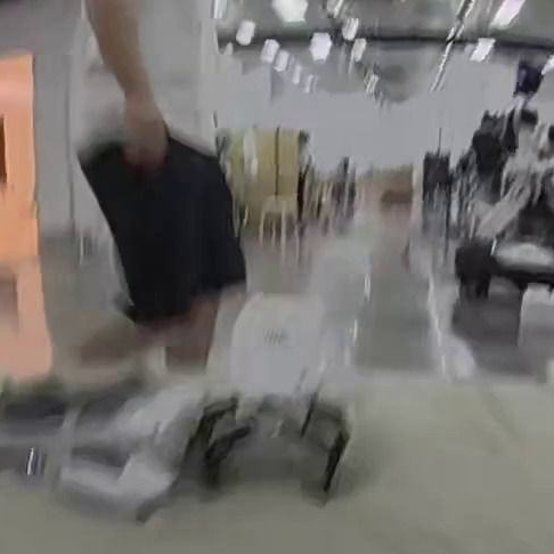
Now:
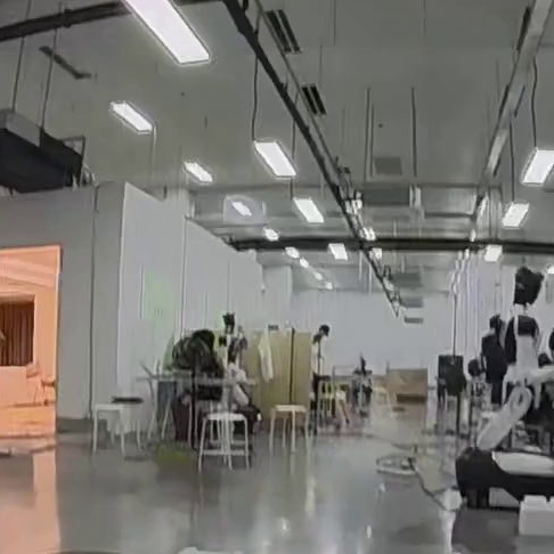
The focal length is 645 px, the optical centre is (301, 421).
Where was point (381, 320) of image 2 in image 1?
[364, 118]
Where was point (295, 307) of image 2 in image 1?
[274, 106]
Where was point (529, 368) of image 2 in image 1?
[530, 161]
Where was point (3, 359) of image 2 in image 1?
out of view
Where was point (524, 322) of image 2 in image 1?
[525, 114]
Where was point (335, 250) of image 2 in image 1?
[318, 44]
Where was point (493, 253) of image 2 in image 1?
[482, 50]
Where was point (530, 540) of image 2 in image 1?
[533, 331]
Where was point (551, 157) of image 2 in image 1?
out of view
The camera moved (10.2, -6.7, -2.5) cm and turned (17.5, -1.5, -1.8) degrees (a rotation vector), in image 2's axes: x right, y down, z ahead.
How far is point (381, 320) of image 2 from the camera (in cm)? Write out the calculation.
In image 1: (364, 118)
Lens distortion: too large to triangulate
Depth by eye ≈ 714.7 cm
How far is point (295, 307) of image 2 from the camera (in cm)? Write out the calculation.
In image 1: (274, 106)
Lens distortion: too large to triangulate
Depth by eye ≈ 730.1 cm
